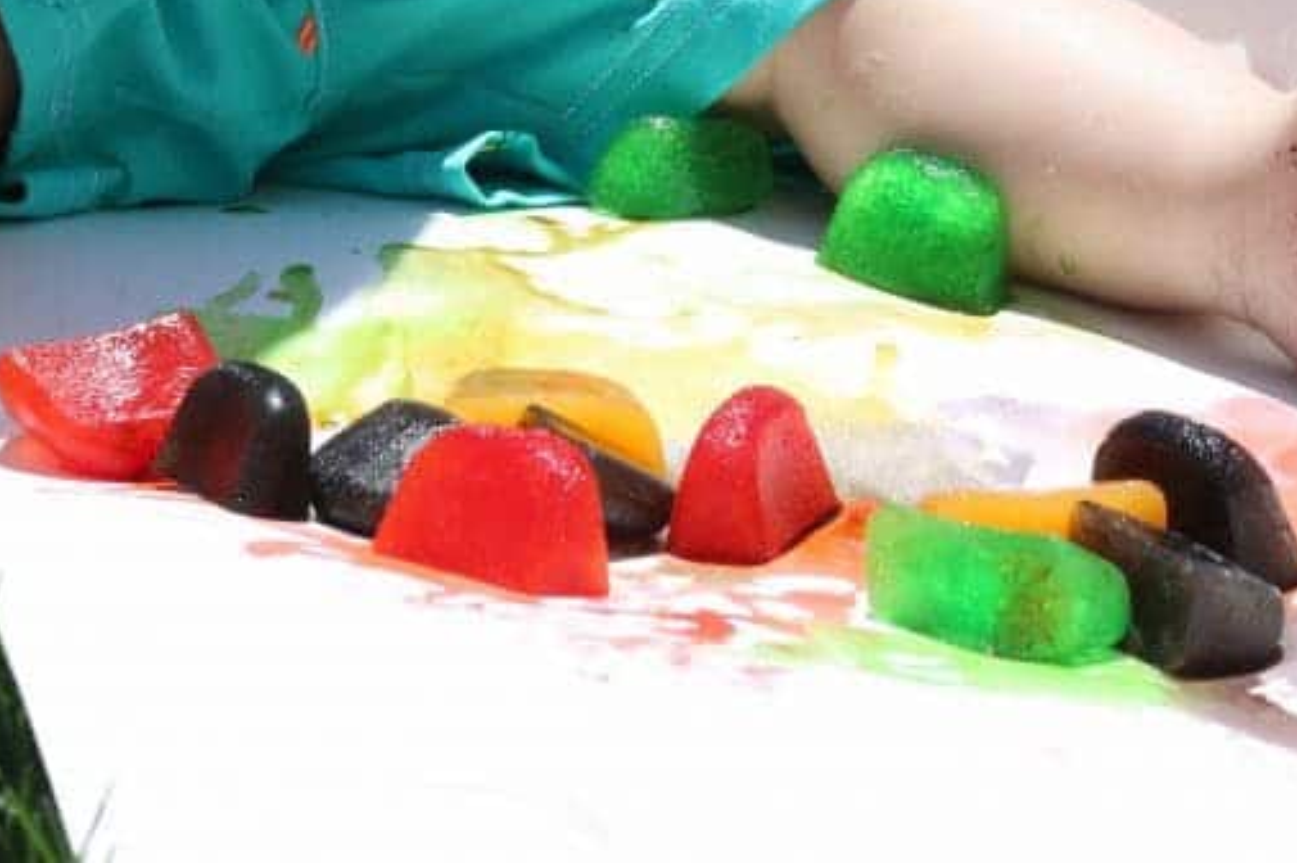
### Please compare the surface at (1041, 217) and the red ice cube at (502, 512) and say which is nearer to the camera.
The red ice cube at (502, 512)

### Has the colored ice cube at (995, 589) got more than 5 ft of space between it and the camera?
No

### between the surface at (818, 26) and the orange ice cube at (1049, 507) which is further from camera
The surface at (818, 26)

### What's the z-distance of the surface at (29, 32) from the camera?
Approximately 4.5 ft

